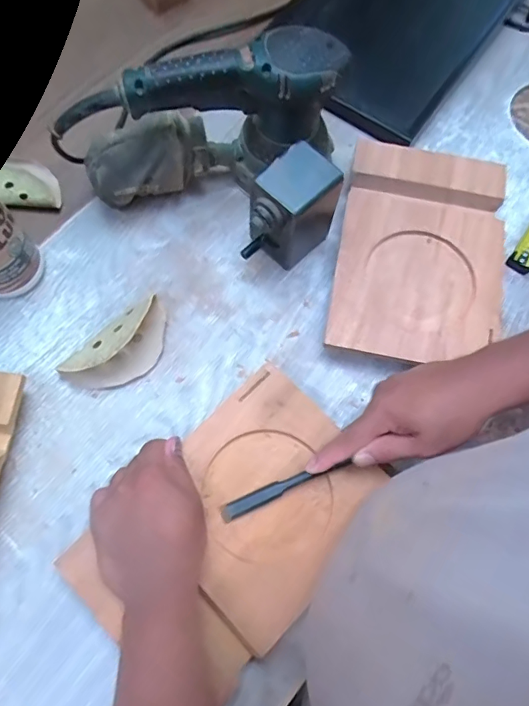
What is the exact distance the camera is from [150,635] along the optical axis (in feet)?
1.086

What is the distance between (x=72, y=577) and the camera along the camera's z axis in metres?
0.402

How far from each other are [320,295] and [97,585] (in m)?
0.343

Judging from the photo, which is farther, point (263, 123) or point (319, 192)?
point (263, 123)

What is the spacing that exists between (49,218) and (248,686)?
50.9 cm

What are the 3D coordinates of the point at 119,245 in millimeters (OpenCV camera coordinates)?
(-160, -118, 540)

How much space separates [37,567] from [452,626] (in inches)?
14.63

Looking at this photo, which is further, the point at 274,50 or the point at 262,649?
the point at 274,50

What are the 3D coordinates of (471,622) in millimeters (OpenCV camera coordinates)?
(83, 108, 197)

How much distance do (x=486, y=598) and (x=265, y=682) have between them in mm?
292

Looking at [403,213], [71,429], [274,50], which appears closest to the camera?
[274,50]

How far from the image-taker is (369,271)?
1.642ft

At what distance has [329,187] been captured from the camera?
1.463ft

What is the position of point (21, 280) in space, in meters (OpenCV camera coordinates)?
(-0.245, -0.073, 0.493)

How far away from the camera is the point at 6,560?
17.10 inches

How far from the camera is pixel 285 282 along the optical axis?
53.2 centimetres

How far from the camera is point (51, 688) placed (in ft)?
1.338

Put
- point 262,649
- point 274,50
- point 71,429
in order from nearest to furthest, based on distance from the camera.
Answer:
1. point 262,649
2. point 274,50
3. point 71,429

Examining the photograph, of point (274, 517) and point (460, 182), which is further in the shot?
point (460, 182)

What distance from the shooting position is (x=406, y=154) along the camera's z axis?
543 mm

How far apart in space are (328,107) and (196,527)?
0.506 meters

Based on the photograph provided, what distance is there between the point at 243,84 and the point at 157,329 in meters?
0.244

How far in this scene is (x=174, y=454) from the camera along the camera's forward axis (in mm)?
421
